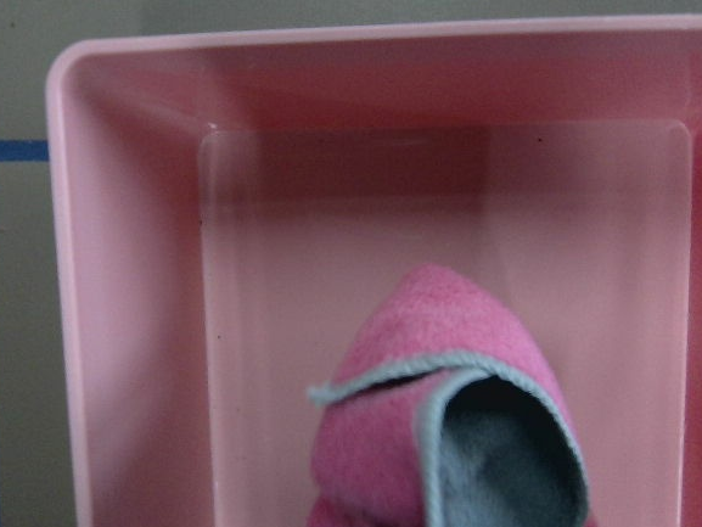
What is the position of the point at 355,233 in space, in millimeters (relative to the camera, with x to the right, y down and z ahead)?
(2, -14, 257)

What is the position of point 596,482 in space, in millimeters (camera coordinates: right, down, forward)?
(115, 103, 263)

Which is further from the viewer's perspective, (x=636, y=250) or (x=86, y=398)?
(x=636, y=250)

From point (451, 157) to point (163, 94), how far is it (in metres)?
0.12

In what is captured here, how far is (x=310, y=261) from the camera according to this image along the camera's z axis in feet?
0.85

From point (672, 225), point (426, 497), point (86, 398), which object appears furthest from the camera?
point (672, 225)

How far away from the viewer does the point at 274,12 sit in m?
0.25

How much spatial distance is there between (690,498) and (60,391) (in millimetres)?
301

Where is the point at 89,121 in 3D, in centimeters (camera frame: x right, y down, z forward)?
(-8.0, -4.4, 17.3)

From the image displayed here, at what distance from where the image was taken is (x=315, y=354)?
0.26 m

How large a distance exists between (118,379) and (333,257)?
10.7cm

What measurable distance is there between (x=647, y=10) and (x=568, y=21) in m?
0.13

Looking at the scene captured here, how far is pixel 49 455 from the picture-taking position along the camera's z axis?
277 mm

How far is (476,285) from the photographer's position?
0.824ft

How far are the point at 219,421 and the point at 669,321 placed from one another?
213 millimetres

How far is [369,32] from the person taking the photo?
15.4 cm

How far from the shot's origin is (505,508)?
171 millimetres

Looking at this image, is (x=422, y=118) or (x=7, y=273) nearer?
(x=422, y=118)

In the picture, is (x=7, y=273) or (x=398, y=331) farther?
(x=7, y=273)

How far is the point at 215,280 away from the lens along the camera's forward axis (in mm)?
260

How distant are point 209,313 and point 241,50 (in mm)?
136

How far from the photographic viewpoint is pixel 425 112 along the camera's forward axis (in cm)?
22.9

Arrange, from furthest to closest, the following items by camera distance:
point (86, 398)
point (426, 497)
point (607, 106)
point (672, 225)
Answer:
point (672, 225)
point (607, 106)
point (86, 398)
point (426, 497)
